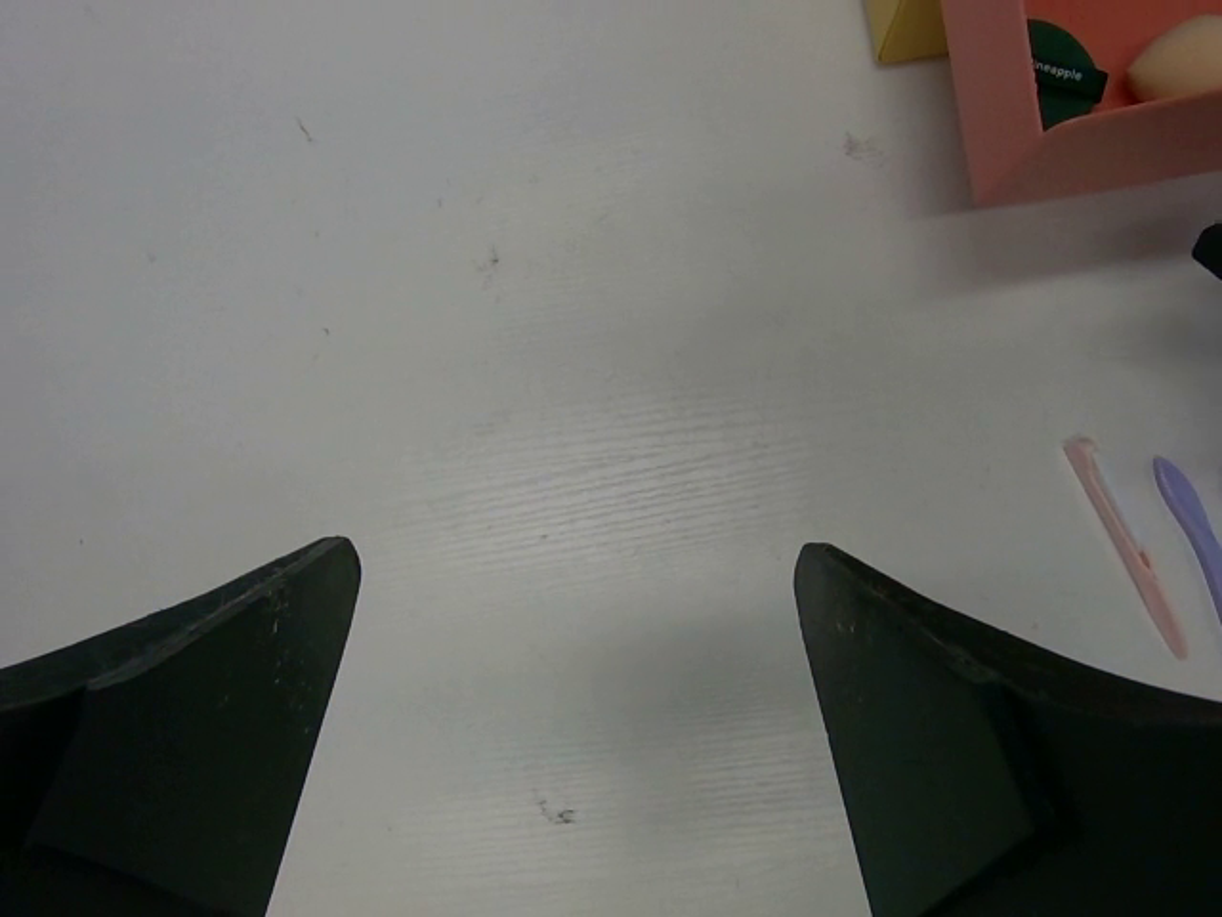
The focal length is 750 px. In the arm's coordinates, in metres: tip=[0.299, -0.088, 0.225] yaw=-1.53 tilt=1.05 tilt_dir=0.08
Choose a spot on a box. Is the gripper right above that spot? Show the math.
Box: pixel (1121, 144)
Where the gripper would land: (624, 580)
Offset right in the image ≈ 0.176 m
Offset up in the image ≈ 0.145 m
Image right, in the arm's axes = (cos(yaw), sin(yaw)) = (cos(-1.53), sin(-1.53)) = (0.041, -0.999)
Image up, in the arm's axes = (-sin(yaw), cos(yaw)) = (0.999, 0.041)
Move = offset right × image right + offset up × image up = 0.176 × (0.041, -0.999) + 0.145 × (0.999, 0.041) = (0.152, -0.170) m
Goal = tip + move = (0.299, -0.088) + (0.152, -0.170) = (0.451, -0.258) m
Distance to move = √(0.152² + (-0.170)²) = 0.228 m
Lined up (within 0.02 m)? 0.228 ≥ 0.02, so no
